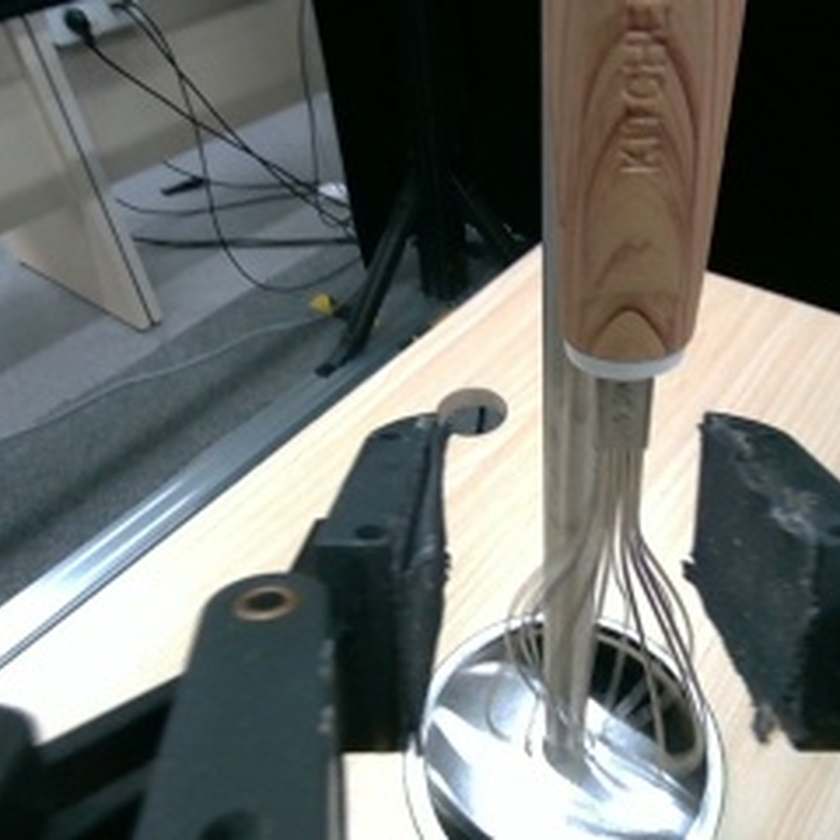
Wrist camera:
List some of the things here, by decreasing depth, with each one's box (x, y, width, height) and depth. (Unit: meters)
- black tripod stand: [318, 0, 200, 374]; 1.618 m
- metal cup: [406, 620, 318, 220]; 0.351 m

